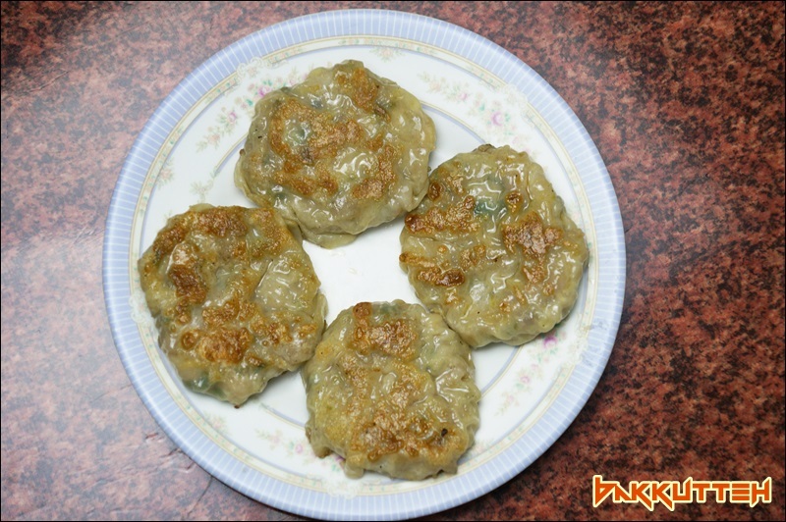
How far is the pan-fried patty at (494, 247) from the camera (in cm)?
92.7
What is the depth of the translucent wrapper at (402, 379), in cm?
91.5
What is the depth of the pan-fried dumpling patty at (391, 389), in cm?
91.5
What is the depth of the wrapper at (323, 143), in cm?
93.4
